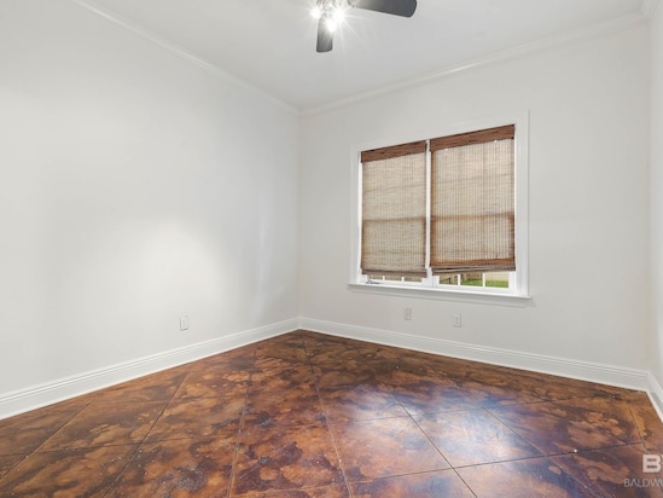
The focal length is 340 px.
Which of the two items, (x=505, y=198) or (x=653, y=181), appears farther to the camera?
(x=505, y=198)

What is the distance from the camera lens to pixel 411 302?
11.8ft

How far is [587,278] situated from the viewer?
270cm

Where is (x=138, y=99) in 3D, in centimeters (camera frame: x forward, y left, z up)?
(284, 158, 122)

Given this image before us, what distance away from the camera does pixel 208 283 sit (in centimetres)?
339

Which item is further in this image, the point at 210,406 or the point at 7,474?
the point at 210,406

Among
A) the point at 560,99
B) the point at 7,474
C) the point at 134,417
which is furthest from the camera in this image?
the point at 560,99

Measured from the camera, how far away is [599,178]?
104 inches

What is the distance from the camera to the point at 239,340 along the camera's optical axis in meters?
3.67

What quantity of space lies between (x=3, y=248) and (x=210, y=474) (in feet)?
6.20

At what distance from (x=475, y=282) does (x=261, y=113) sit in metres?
2.95

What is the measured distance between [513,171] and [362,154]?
1.61 metres

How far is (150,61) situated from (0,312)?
7.13 feet

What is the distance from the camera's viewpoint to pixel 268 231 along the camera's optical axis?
4029 mm

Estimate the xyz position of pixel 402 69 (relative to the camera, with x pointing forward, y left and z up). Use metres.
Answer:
(3.36, -0.70, 1.75)

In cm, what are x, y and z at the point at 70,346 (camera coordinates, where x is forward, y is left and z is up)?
(246, 184, -69)

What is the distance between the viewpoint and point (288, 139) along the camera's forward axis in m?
4.29

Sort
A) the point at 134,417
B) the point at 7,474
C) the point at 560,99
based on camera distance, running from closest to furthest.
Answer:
1. the point at 7,474
2. the point at 134,417
3. the point at 560,99

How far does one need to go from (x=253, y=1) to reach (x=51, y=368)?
290cm

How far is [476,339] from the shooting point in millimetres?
3178

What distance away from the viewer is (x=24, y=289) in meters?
2.25

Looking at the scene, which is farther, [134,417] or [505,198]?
[505,198]

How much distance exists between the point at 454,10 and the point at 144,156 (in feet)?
8.76
